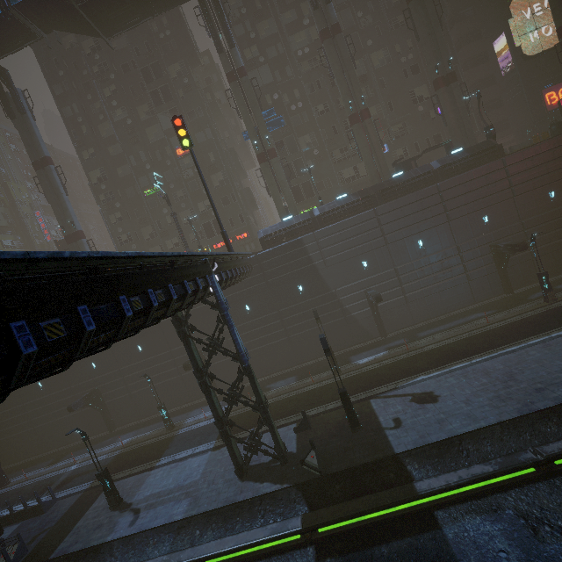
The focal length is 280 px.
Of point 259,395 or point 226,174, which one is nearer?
point 259,395

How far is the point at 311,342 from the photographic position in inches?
1112

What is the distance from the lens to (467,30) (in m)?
36.3

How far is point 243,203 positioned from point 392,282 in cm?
2230

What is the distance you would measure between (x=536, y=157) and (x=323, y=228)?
1976 cm

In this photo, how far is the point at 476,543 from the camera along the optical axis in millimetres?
9844

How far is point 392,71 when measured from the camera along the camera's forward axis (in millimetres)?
35406

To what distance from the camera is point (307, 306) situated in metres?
27.7

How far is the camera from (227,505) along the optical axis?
14.2m

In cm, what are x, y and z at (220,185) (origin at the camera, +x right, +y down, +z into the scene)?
(-821, -1301, 3838)

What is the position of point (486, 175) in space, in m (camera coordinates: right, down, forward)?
(18.77, -9.68, 25.72)

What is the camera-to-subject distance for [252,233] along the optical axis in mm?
38625

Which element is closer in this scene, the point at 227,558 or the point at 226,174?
the point at 227,558

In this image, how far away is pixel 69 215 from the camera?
3269 centimetres

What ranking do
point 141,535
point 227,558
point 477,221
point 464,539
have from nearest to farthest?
1. point 464,539
2. point 227,558
3. point 141,535
4. point 477,221

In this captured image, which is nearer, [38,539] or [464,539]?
[464,539]

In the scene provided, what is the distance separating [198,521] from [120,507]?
6558 mm

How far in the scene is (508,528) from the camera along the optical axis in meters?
9.91

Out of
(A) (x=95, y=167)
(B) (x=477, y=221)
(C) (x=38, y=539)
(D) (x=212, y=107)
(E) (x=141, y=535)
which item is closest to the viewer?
(E) (x=141, y=535)

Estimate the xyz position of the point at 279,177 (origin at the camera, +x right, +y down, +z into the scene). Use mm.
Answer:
(-145, -11325, 30844)

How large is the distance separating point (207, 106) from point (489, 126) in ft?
107

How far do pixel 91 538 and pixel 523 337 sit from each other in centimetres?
2872

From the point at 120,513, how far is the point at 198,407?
10900 millimetres
